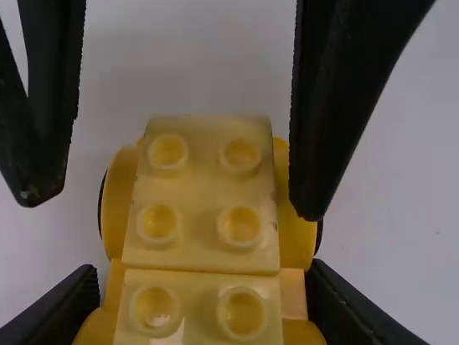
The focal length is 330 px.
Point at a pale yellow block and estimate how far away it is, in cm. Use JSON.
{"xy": [177, 315], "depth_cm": 6.1}
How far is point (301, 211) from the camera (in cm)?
6.7
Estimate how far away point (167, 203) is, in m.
0.070
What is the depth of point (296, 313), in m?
0.074
